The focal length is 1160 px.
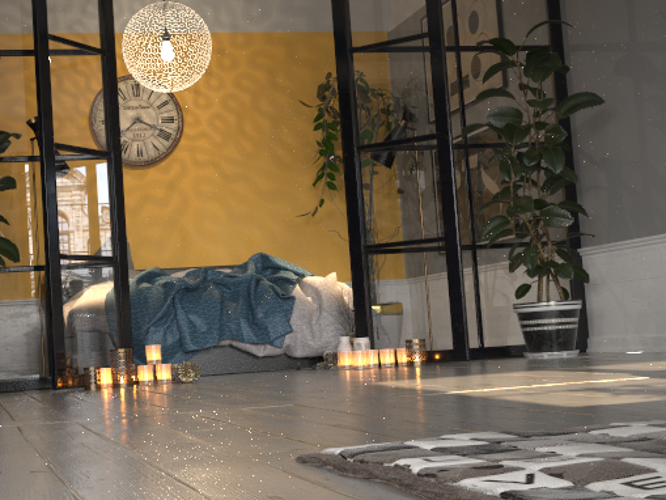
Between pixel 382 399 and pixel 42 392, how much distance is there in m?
2.75

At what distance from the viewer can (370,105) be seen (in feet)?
21.2

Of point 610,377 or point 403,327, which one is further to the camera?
point 403,327

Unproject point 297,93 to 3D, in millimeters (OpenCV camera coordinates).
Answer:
(-286, -1251, 9287)

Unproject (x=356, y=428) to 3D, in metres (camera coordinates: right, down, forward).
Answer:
(0.05, 0.37, 2.40)

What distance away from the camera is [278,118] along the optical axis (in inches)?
363

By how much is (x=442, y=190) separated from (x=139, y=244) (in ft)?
10.7

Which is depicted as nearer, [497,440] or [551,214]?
[497,440]

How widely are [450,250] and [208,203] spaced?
3.20m

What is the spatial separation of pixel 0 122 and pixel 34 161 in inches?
10.7

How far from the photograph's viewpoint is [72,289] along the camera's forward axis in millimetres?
5656

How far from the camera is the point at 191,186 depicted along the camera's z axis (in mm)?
8942

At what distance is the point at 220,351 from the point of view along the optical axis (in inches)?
264

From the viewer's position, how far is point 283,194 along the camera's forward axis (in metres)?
9.17

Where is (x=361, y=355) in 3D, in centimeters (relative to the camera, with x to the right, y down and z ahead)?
(15, 55, 612)

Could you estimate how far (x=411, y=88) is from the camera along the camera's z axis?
636cm

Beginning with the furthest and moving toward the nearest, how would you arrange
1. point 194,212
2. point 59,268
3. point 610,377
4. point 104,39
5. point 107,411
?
point 194,212
point 104,39
point 59,268
point 610,377
point 107,411

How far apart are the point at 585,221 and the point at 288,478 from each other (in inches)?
215

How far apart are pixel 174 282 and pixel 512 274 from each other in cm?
193

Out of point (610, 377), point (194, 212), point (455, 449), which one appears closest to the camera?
point (455, 449)

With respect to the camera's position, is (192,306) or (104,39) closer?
(104,39)

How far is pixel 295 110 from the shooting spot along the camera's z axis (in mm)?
9264

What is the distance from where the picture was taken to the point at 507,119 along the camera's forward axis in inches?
239
